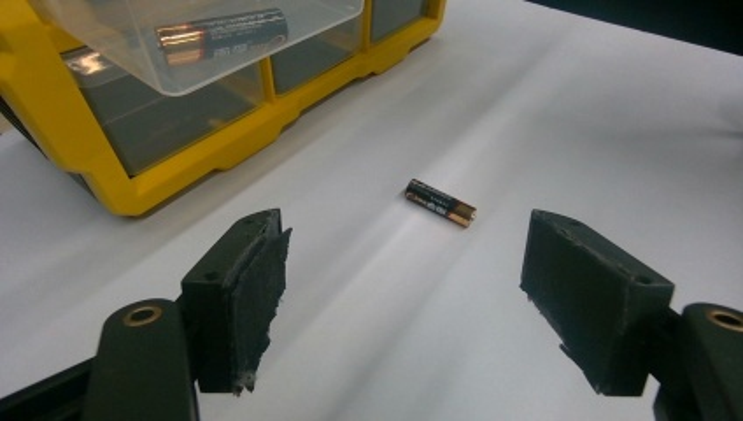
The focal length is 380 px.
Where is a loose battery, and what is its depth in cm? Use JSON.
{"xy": [440, 202], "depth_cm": 26.2}
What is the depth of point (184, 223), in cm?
24.9
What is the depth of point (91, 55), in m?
0.180
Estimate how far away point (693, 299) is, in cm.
23.3
